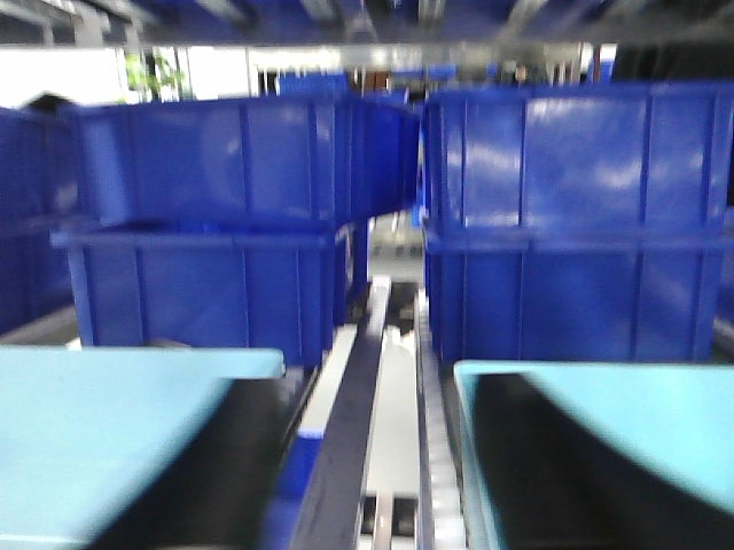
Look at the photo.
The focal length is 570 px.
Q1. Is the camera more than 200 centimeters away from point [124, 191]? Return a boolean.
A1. false

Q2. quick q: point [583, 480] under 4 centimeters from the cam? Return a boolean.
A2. false

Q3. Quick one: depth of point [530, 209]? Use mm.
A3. ~669 millimeters

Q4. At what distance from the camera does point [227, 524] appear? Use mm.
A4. ~76 millimeters

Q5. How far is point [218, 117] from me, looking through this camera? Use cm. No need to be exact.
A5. ~72 centimeters

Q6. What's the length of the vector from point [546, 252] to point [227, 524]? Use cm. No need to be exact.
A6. ~62 centimeters

